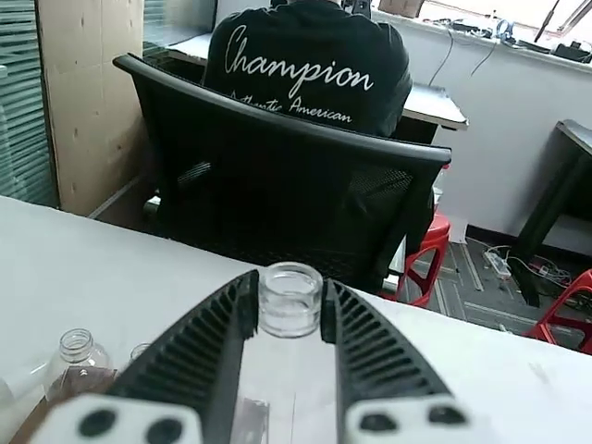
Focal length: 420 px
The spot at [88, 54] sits 1.075 m from the camera.
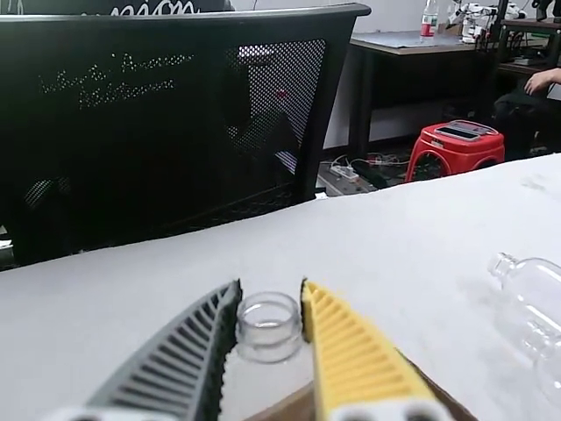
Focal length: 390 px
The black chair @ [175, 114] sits 0.460 m from the camera.
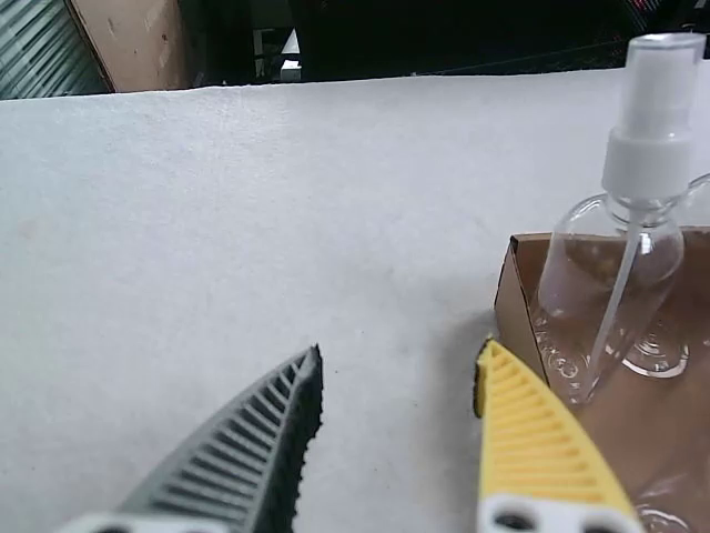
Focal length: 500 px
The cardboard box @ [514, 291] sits 0.223 m from the camera.
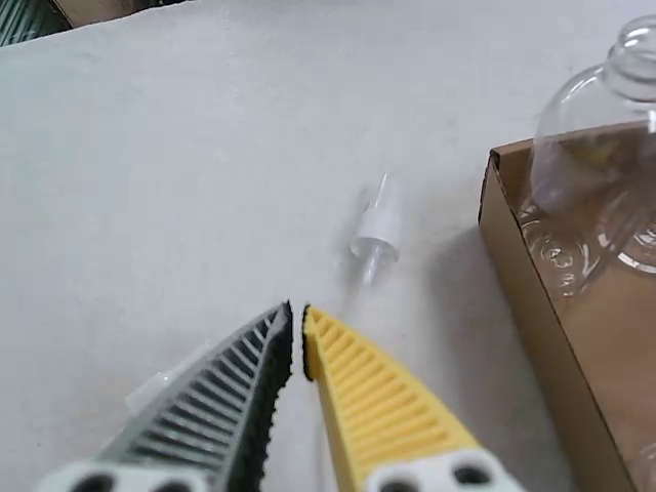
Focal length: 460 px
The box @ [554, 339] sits 0.158 m from the camera.
